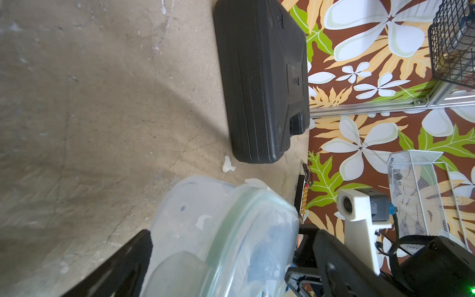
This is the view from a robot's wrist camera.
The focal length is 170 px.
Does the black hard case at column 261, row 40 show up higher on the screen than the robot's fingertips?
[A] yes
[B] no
[A]
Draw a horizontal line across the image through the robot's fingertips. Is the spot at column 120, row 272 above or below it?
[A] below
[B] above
[A]
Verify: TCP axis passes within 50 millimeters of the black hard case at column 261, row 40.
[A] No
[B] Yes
[A]
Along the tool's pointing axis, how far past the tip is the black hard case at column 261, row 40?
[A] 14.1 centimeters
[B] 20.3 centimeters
[A]
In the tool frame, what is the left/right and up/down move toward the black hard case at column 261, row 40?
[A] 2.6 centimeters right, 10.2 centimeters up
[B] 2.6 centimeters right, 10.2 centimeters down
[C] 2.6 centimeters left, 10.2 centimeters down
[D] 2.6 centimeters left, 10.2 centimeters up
[A]
